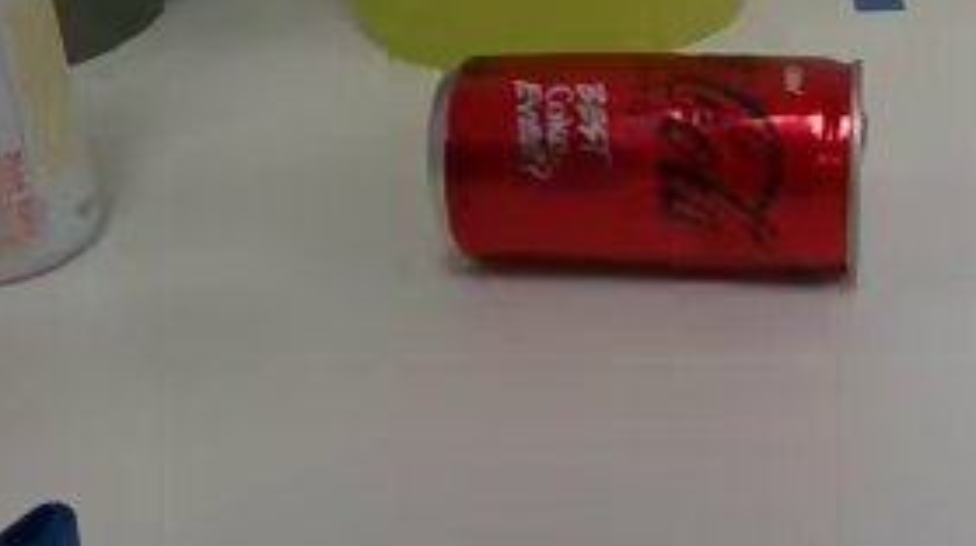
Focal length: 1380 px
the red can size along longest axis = 10 centimetres
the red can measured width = 5 centimetres
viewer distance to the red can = 33 centimetres
